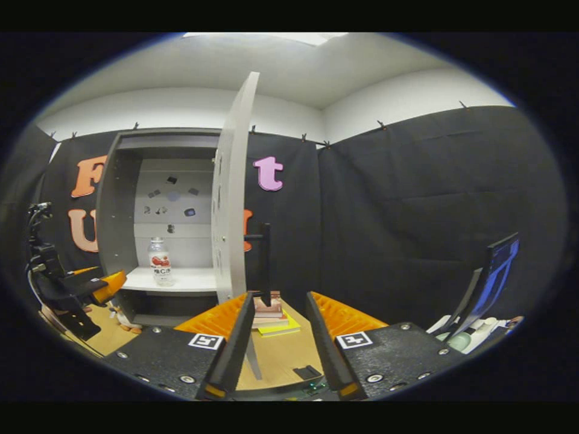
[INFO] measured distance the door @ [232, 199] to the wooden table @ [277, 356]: 722 mm.
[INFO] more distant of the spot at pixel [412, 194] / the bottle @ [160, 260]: The spot at pixel [412, 194].
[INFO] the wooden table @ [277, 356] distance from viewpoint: 539 mm.
